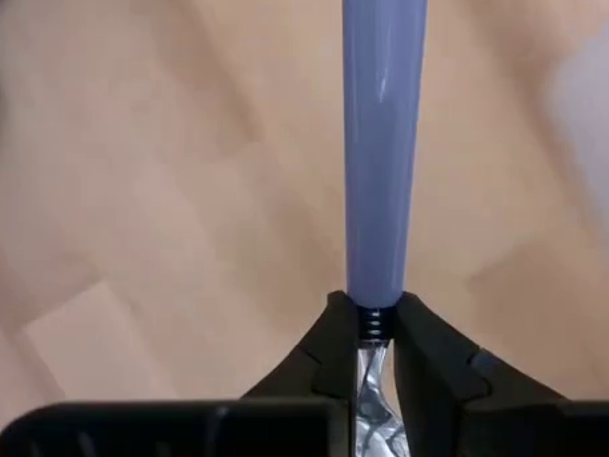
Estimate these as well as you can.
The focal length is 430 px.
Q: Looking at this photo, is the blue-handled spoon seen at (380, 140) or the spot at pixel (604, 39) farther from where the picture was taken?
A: spot at pixel (604, 39)
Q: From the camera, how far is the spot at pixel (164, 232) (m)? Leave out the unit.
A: 0.198
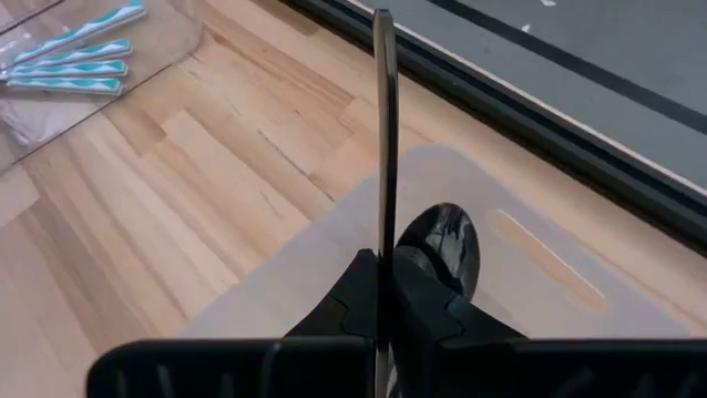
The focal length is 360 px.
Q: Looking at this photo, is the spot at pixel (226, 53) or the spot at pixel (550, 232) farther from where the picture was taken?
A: spot at pixel (226, 53)
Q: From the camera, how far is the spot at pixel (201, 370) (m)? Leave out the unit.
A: 0.034
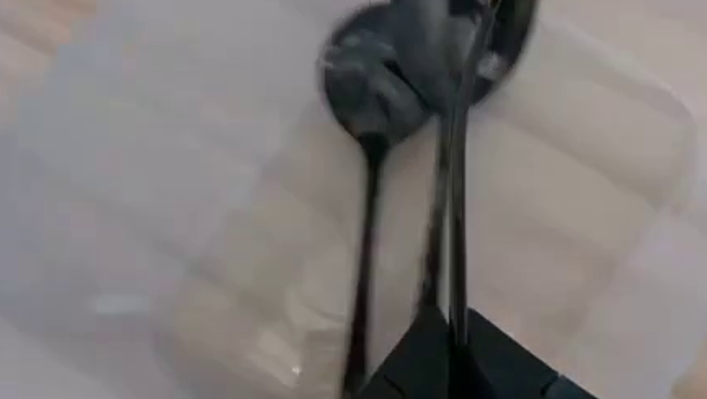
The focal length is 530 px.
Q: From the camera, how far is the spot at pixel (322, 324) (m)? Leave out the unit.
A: 0.176
